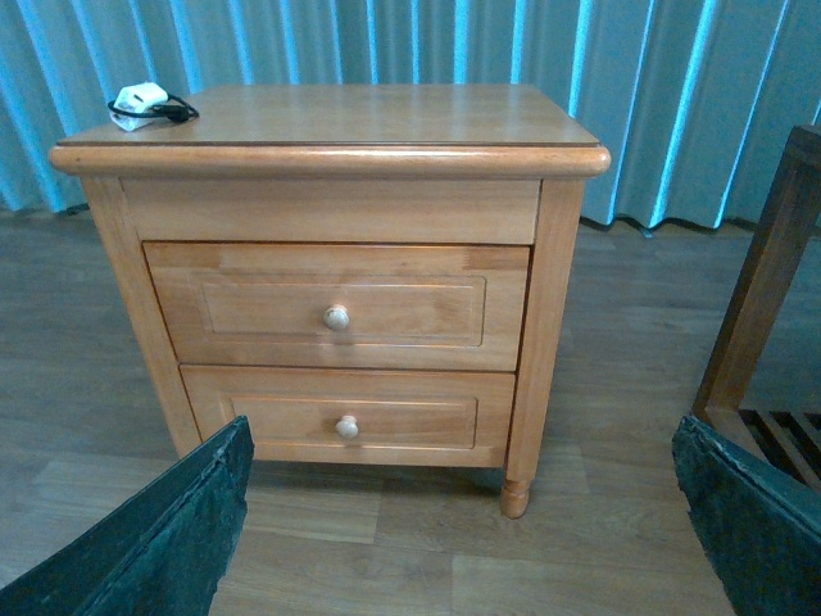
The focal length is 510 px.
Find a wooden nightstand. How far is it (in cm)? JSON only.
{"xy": [340, 257], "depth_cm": 48.1}
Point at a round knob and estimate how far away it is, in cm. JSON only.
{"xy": [347, 426], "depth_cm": 57.5}
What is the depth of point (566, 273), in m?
0.47
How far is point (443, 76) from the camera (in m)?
1.36
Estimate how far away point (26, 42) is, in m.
1.39
